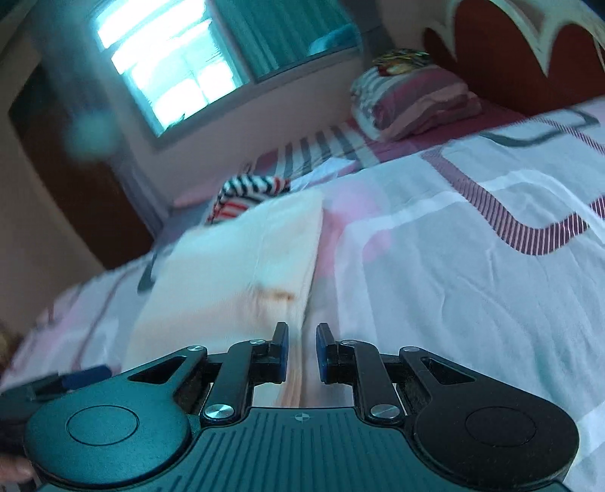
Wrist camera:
Operator: If I'm looking through this camera, how far away is the point at (420,481)?
A: 0.25 m
B: 0.07 m
C: 0.03 m
D: 0.13 m
Robot: C
Operator: Work out how far the point at (180,33) is from the camera's viewpoint.
A: 1.36 m
B: 2.52 m
Robot: A
Operator: How long would a straight line from the point at (140,119) to the point at (124,91) be?
A: 0.28 m
B: 0.13 m
C: 0.19 m
Robot: A
